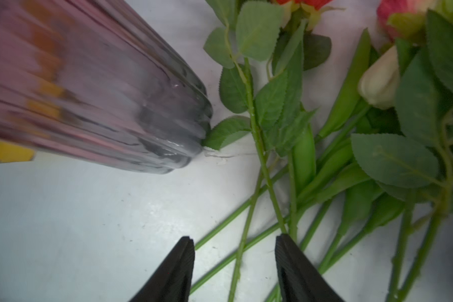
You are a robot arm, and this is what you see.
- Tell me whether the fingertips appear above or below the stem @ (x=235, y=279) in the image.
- Above
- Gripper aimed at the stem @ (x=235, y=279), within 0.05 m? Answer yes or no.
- No
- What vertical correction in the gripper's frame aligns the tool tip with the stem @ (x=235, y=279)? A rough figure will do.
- 9 cm down
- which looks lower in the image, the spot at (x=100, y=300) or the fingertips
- The spot at (x=100, y=300)
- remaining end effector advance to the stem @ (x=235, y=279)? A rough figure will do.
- ~3 cm
